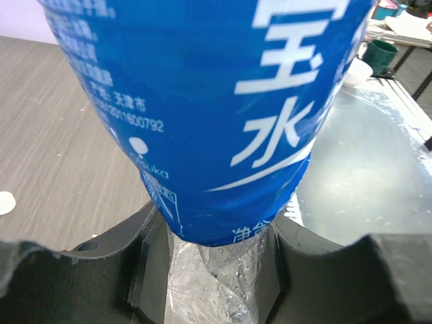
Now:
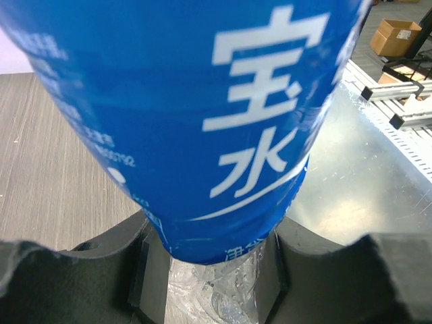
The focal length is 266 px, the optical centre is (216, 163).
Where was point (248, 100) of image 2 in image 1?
moved
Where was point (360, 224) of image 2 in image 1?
hidden
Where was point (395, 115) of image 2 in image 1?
out of view
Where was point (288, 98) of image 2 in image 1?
moved
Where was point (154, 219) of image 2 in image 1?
on the gripper
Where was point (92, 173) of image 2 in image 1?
hidden
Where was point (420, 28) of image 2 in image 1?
out of view
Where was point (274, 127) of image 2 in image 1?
moved
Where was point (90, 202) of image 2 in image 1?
[134, 182]
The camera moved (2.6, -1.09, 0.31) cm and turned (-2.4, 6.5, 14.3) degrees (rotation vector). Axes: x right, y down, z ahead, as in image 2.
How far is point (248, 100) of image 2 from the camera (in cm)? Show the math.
Same point in image 1: it moved, so can't triangulate
Depth: about 4.8 cm
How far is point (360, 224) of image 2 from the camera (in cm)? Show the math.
Same point in image 1: hidden, so can't triangulate
Depth: about 43.7 cm
